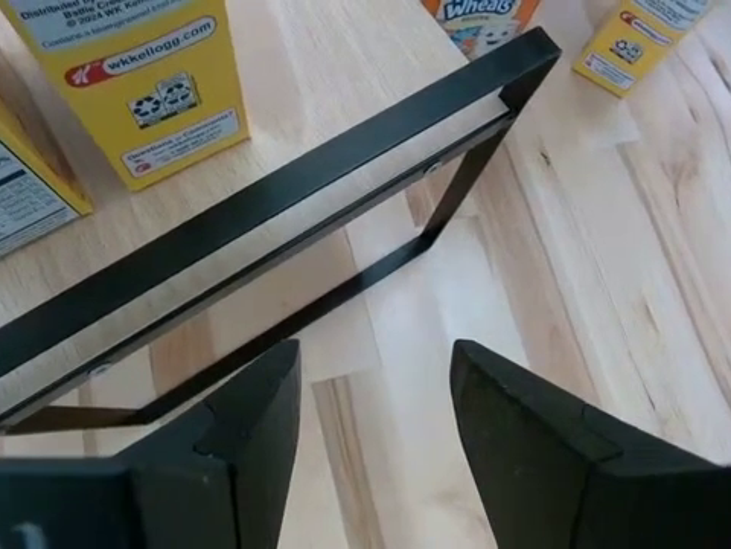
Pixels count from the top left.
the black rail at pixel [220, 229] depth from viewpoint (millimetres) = 121
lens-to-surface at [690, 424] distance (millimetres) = 310
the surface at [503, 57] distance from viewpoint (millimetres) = 144
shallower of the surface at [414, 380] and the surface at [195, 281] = surface at [195, 281]
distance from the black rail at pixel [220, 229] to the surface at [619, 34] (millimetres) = 321
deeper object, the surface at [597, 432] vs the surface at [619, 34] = surface at [619, 34]
